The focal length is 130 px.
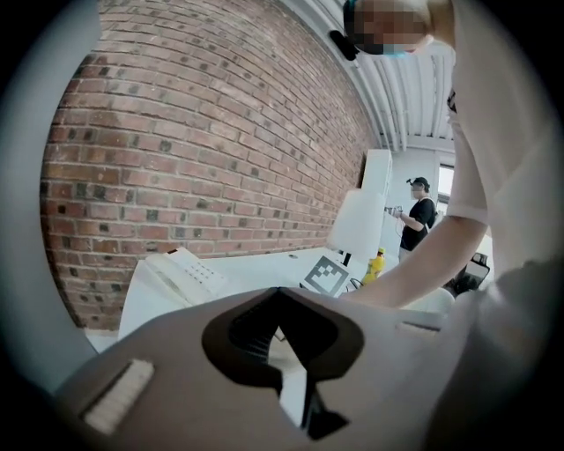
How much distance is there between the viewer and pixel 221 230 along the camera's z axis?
549 mm

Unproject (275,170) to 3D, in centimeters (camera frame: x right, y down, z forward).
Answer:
(-1.8, -26.9, 64.9)

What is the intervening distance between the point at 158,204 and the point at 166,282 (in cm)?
27.6

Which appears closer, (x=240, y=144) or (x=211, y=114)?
(x=211, y=114)

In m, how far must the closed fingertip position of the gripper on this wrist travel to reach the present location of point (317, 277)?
0.106

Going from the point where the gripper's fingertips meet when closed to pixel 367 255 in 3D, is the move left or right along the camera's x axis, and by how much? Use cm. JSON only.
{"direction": "right", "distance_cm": 22.6}

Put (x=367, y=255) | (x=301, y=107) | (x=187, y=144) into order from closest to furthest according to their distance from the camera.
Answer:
(x=367, y=255) → (x=187, y=144) → (x=301, y=107)

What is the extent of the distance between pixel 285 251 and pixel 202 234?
0.535 m

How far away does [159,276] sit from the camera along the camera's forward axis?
0.823 feet

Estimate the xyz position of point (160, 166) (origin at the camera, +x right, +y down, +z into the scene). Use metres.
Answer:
(-0.393, -0.188, 0.337)

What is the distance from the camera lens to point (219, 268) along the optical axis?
19.04 inches

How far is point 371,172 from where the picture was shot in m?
1.308

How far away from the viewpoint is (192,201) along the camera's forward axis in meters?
0.441

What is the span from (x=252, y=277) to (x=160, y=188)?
18.19 inches

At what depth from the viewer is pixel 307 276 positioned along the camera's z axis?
20.1 cm

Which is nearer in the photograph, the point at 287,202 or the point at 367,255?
the point at 367,255

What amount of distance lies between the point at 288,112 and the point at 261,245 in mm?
745

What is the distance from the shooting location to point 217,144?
43.7 centimetres

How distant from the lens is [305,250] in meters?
0.977

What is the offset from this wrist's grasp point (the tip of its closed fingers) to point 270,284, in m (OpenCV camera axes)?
(-0.037, 0.176, 0.356)

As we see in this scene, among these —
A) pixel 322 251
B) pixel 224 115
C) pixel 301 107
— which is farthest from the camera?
pixel 322 251

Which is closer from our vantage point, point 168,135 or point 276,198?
point 168,135

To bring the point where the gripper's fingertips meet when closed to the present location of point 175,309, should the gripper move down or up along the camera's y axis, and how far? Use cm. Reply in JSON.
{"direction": "down", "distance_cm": 15.5}

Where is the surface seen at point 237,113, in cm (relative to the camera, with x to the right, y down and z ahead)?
(-17.0, -45.3, 44.2)

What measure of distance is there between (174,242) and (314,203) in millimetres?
863

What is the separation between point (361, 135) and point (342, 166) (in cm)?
71.0

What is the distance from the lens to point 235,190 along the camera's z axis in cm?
54.5
